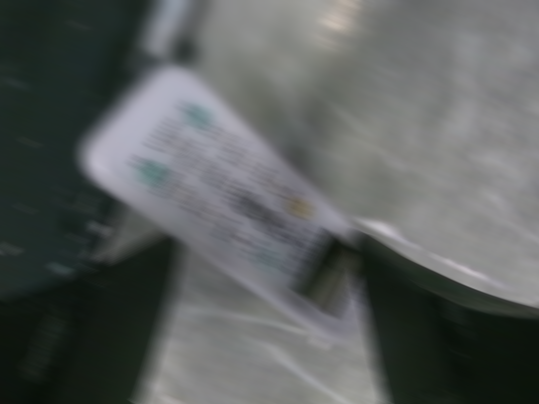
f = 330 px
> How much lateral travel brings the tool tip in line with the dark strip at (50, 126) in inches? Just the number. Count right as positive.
-3
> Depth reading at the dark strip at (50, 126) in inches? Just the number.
5
